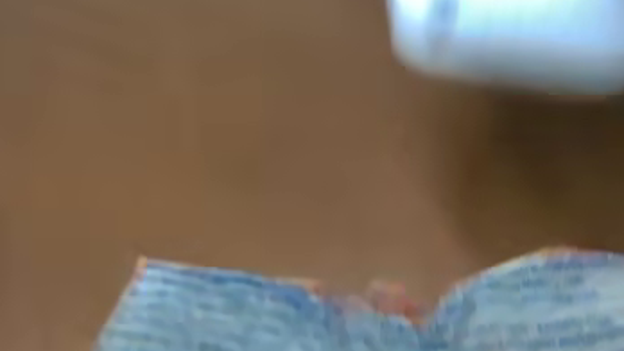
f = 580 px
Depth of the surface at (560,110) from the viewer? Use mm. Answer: About 211 millimetres.
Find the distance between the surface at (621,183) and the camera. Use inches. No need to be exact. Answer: About 8 inches.
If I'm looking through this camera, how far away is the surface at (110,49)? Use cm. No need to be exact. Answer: About 27 centimetres.
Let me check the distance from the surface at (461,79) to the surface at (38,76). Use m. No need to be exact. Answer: About 0.19 metres.
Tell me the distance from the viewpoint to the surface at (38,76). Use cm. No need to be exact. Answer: About 28 centimetres.
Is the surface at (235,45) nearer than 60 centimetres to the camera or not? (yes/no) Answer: Yes.
